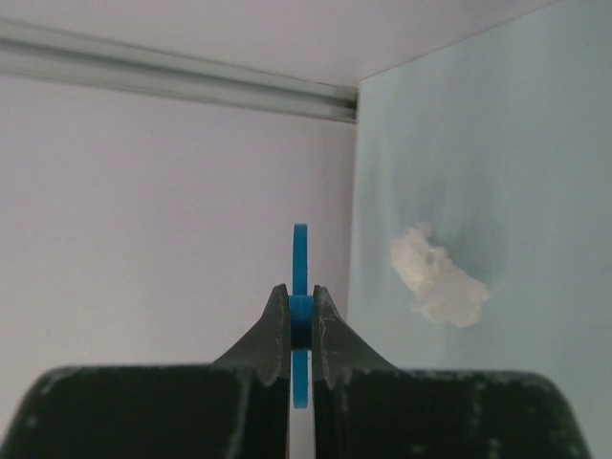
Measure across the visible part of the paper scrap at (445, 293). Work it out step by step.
True size ≈ 7.4 cm
Edge pixels: (394, 240), (474, 323)
Size in the image = √((474 − 394)² + (323 − 240)²) = 115 px
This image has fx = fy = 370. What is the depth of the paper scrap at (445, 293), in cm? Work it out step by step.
Depth = focal length × true size ÷ size in the image = 370 × 7.4 ÷ 115 = 23.8 cm
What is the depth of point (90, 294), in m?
0.315
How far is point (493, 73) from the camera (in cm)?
21.5
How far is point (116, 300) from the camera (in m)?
0.325
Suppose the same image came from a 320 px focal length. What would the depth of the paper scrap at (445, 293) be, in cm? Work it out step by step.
Depth = focal length × true size ÷ size in the image = 320 × 7.4 ÷ 115 = 20.6 cm
